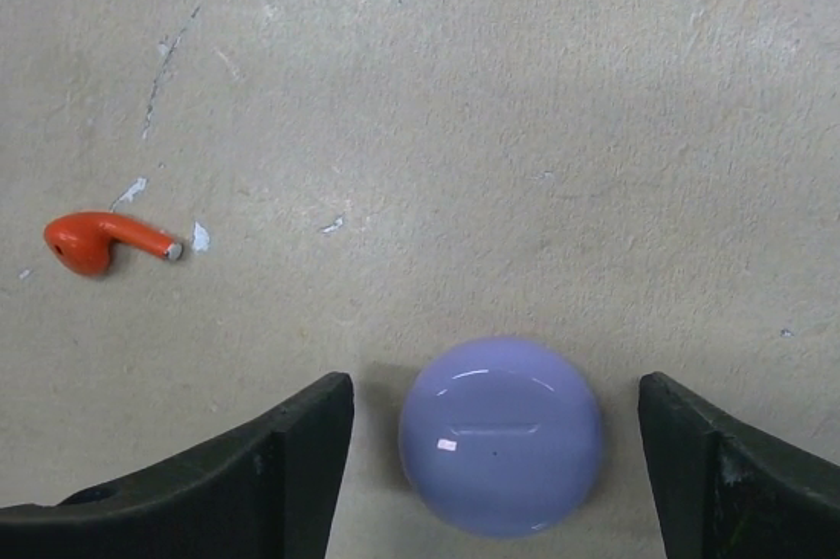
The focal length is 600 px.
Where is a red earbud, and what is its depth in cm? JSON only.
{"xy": [80, 239], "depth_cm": 15.0}
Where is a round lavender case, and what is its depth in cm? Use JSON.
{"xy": [500, 419], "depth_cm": 13.7}
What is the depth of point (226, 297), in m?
0.160
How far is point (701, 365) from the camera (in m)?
0.151
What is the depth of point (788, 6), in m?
0.137
